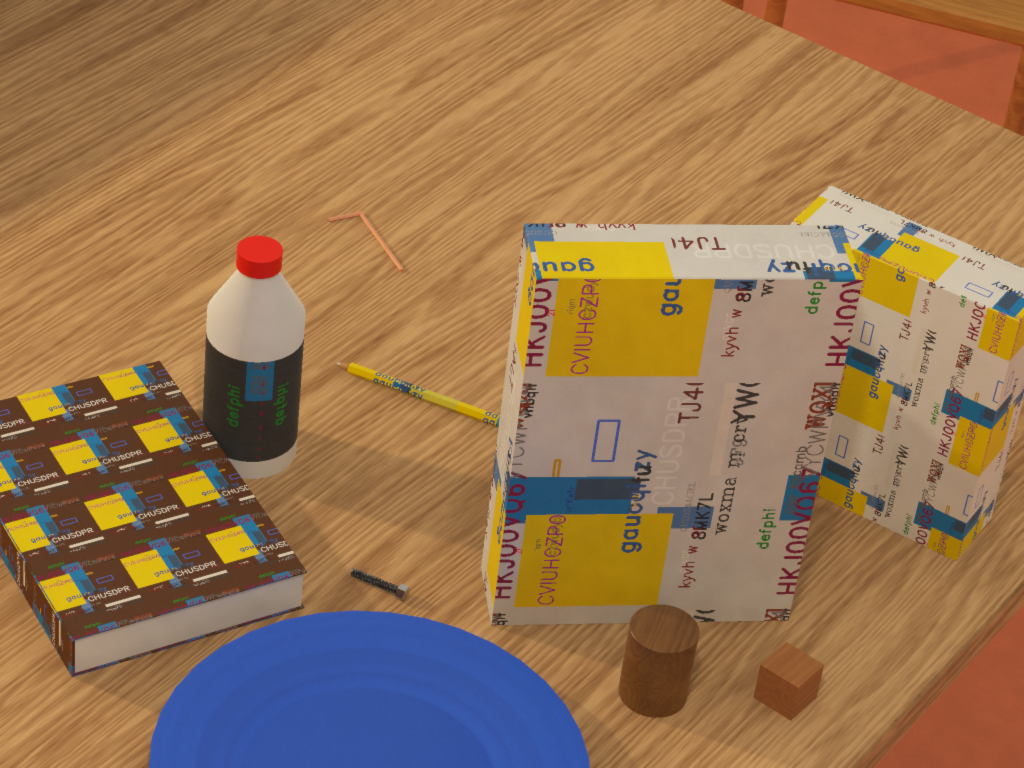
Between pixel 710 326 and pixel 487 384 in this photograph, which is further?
pixel 487 384

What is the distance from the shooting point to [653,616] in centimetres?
177.2

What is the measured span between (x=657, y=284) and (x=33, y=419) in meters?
0.472

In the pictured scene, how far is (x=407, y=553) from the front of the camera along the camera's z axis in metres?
1.880

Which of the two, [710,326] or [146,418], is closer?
[710,326]

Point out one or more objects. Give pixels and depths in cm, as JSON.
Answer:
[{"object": "bolt", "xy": [382, 584], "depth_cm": 184.5}, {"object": "hex key", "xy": [372, 230], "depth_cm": 215.9}]

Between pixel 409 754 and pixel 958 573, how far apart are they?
0.422 metres

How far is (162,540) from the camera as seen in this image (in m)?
1.819

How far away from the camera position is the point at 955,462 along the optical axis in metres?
1.887

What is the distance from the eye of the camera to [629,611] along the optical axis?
1.841 meters

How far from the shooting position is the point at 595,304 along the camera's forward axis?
167.8 cm

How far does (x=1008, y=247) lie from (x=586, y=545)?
0.590 m

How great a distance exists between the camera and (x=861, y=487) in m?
1.943

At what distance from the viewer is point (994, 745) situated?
3.139 metres

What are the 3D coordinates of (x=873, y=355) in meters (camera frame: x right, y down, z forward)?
(0.240, -0.019, 1.880)

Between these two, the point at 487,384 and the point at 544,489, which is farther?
the point at 487,384

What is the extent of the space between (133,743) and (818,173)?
32.89 inches

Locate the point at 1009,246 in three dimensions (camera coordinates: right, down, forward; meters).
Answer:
(0.392, -0.108, 2.232)
